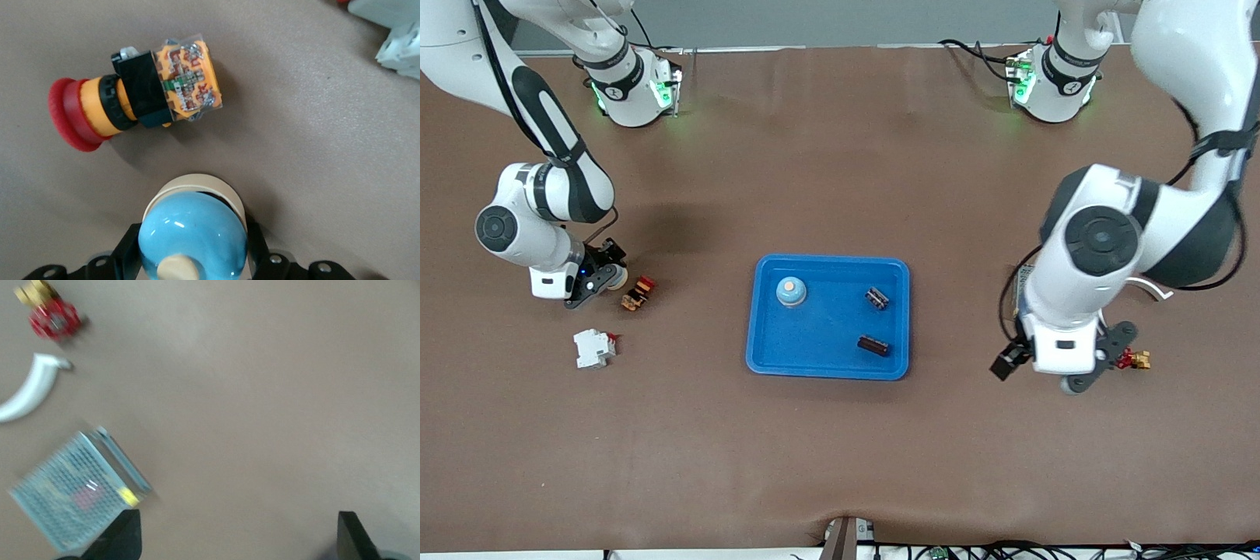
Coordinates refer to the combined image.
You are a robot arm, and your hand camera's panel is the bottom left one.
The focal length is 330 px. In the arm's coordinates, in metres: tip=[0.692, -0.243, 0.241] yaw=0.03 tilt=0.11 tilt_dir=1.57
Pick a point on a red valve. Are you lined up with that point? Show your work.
Red valve: pixel (51, 315)
Going straight down, the gripper lands at: (251, 457)
Gap right in the image ≈ -0.220 m
Gap up in the image ≈ 0.168 m
Image right, in the arm's axes = (cos(yaw), sin(yaw)) = (cos(0.03), sin(0.03)) = (1.000, 0.030)
Image up, in the arm's axes = (-sin(yaw), cos(yaw)) = (-0.030, 1.000)
Move = gap right × image right + gap up × image up = -0.220 × (1.000, 0.030) + 0.168 × (-0.030, 1.000) = (-0.225, 0.161) m
Goal = tip + move = (0.692, -0.243) + (-0.225, 0.161) = (0.467, -0.082) m
Length of the move = √((-0.225)² + 0.161²) = 0.277 m
Lined up (within 0.02 m)? 0.277 ≥ 0.02, so no
